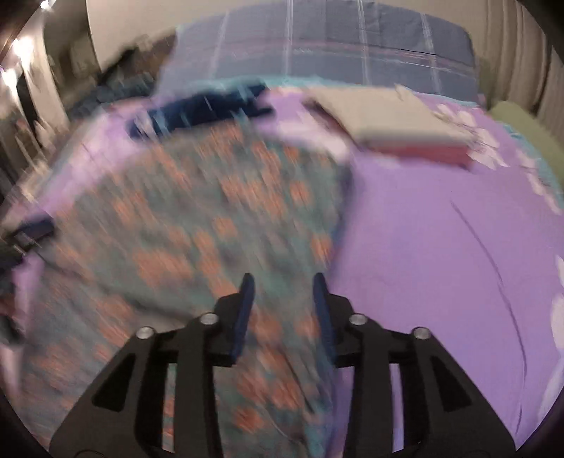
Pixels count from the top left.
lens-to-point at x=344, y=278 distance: 5.6 inches
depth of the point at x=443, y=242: 5.8 inches
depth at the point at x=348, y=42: 24.0 inches
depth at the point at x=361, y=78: 25.5 inches
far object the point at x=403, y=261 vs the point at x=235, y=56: the point at x=235, y=56
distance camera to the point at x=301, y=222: 6.9 inches
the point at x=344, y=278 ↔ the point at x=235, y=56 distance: 36.6 inches
